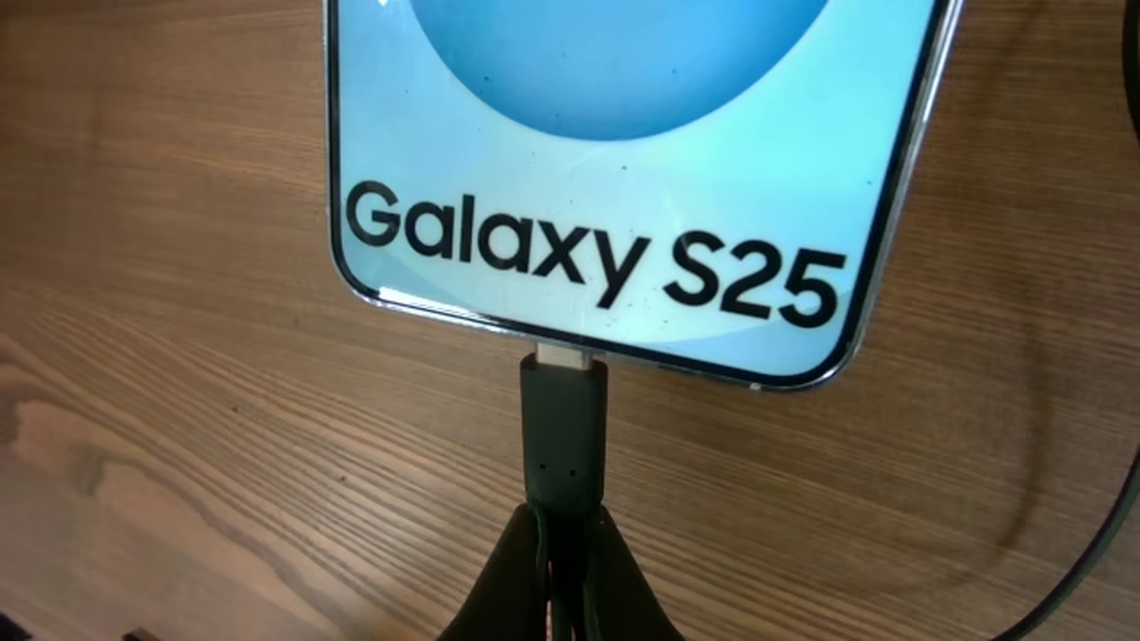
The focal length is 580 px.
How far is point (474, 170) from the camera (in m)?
0.071
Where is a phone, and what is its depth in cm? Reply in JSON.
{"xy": [624, 162], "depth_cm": 6.5}
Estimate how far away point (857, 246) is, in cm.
6.1
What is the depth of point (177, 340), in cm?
42.4
